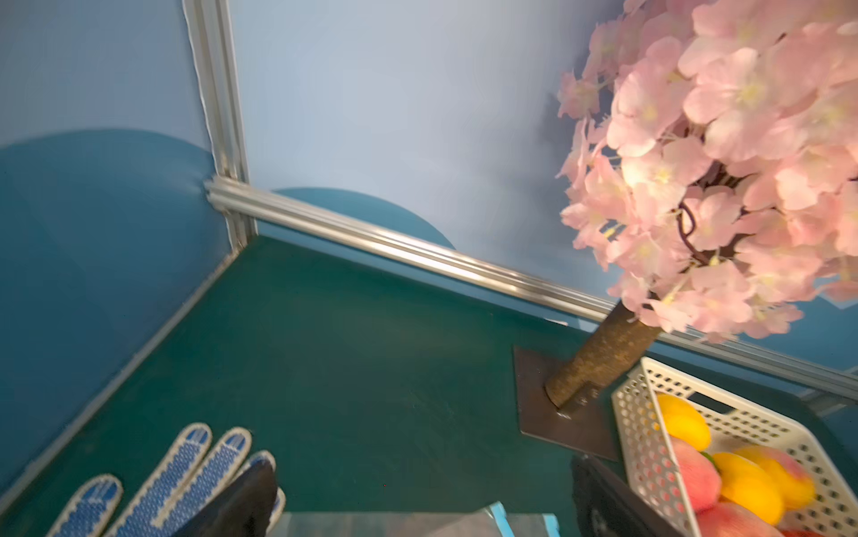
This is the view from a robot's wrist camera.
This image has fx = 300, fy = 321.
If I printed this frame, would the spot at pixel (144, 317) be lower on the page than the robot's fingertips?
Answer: no
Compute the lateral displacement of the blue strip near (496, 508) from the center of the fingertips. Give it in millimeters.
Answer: right 77
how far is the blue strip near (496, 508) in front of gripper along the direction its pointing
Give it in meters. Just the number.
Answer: 0.124
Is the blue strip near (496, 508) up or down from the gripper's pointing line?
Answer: down
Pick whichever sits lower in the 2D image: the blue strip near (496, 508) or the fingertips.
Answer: the blue strip near (496, 508)
